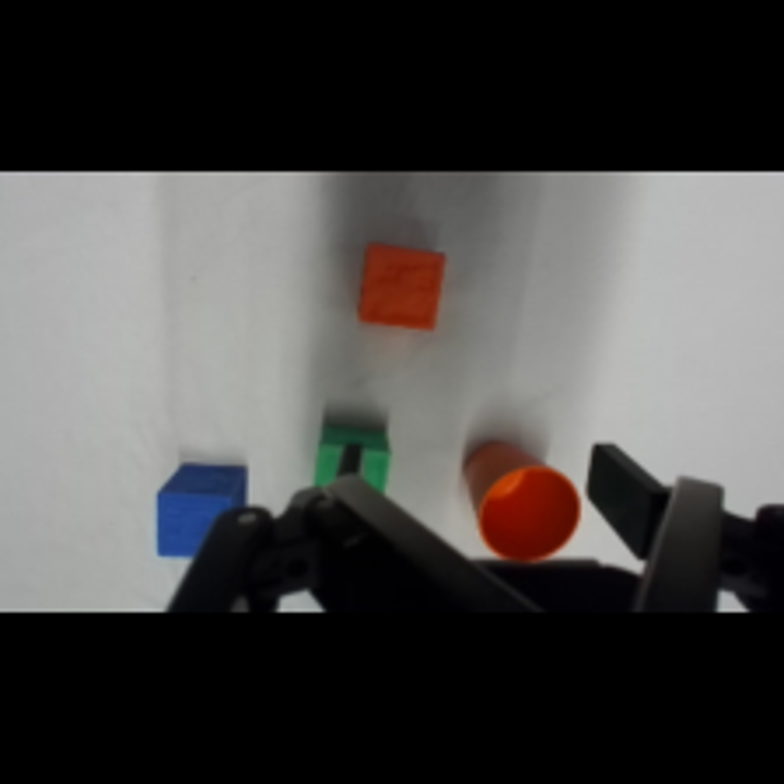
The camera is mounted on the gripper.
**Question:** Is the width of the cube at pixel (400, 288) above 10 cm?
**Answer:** no

